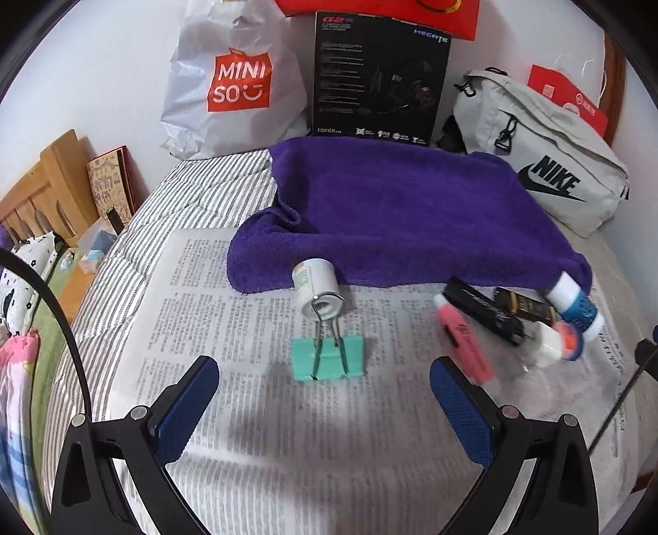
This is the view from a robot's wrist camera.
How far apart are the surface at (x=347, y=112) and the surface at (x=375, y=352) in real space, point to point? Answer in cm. About 37.2 cm.
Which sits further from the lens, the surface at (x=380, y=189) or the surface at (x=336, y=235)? Farther: the surface at (x=380, y=189)
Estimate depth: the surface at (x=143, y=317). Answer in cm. I'd say 16.2 cm.
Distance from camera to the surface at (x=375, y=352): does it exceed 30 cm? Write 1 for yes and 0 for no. 0
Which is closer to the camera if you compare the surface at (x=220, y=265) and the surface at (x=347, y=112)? The surface at (x=220, y=265) is nearer.
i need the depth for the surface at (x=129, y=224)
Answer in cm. Maybe 24.3 cm.
